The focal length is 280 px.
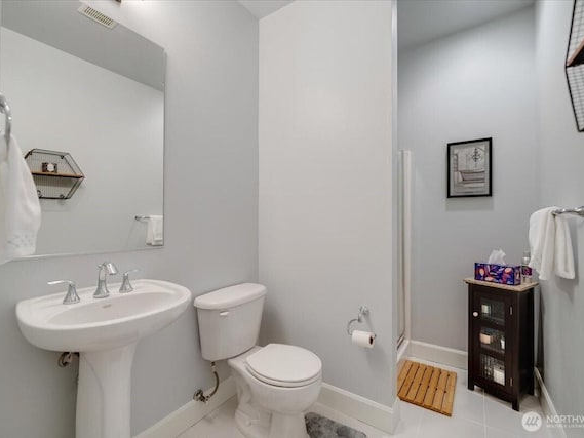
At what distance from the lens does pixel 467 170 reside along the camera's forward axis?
7.26 feet

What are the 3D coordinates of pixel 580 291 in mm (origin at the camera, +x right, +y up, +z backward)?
(1242, -314, -1188)

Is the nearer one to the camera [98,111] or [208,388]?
[98,111]

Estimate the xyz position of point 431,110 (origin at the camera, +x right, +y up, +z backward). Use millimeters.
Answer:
(1200, 936, -2373)

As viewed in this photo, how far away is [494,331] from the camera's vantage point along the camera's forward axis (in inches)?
71.6

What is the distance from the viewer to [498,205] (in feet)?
6.94

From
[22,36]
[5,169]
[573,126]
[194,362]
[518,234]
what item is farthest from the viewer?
[518,234]

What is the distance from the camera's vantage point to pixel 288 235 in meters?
1.94

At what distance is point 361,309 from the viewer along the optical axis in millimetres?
1648

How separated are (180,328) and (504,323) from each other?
2.00 m

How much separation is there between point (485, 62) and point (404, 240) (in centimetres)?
154

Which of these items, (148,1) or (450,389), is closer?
(148,1)

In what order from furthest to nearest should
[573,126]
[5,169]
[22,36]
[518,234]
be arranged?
[518,234] > [573,126] > [22,36] > [5,169]

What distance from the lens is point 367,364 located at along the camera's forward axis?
1.64m

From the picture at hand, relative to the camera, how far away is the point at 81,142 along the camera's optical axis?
1.23m

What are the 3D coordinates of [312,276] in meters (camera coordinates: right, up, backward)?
(0.14, -0.38, -1.84)

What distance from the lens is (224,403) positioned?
1.80 metres

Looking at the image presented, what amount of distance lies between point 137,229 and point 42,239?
14.2 inches

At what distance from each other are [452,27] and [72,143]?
108 inches

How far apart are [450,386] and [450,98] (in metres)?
2.22

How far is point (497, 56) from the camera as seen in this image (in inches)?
83.7

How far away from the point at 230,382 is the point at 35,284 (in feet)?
4.22

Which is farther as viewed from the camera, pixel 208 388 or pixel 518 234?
pixel 518 234
